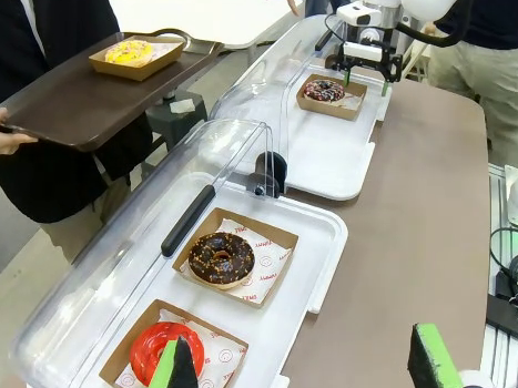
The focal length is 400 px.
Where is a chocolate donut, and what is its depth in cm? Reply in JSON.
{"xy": [220, 259], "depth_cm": 55.9}
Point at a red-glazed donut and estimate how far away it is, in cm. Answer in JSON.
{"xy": [146, 349], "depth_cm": 46.2}
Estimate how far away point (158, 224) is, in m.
0.415
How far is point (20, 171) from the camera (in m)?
0.685
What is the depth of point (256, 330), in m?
0.510
